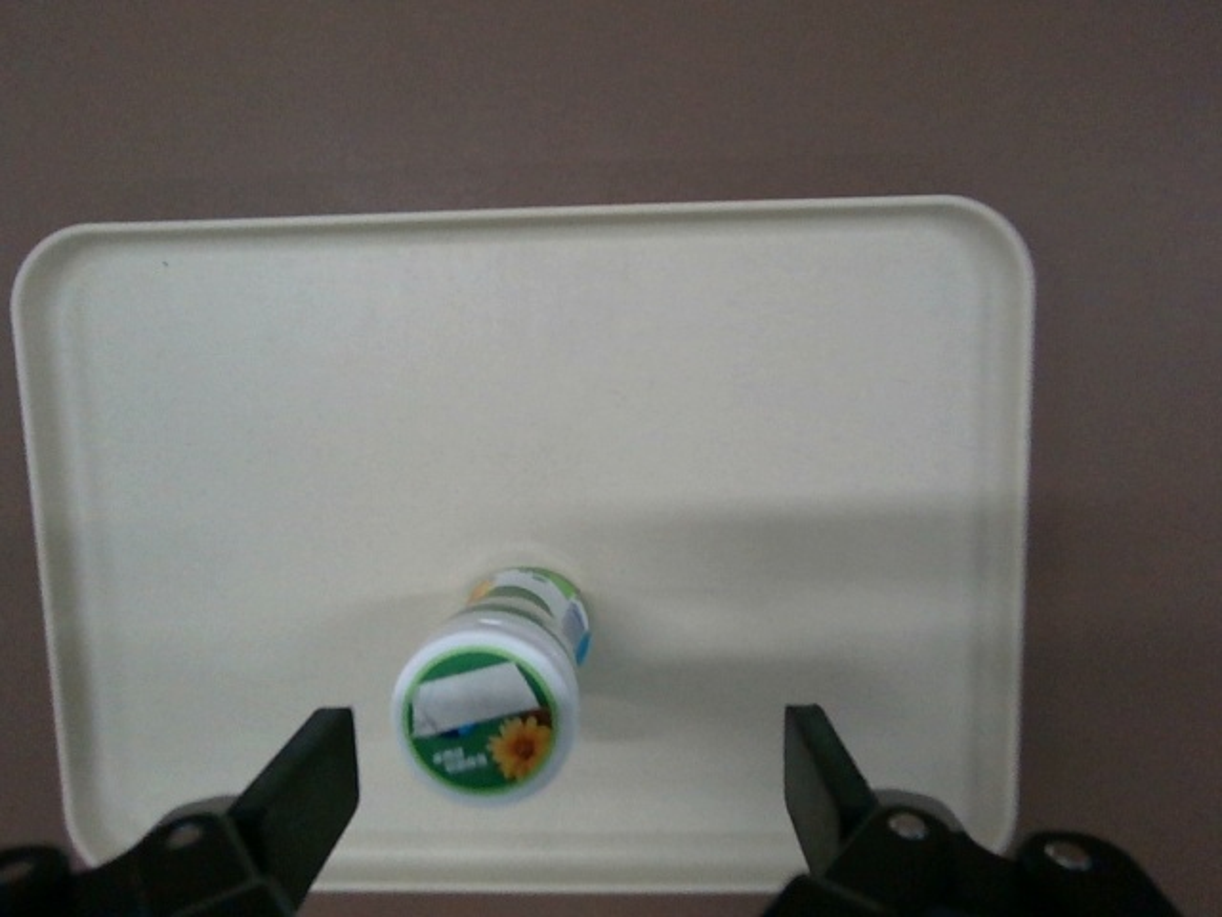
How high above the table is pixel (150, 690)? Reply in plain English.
It's 0.0 cm up.
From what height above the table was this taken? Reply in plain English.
The camera is at 28.9 cm.
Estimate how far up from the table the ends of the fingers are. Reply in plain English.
The tips are 14.0 cm up.
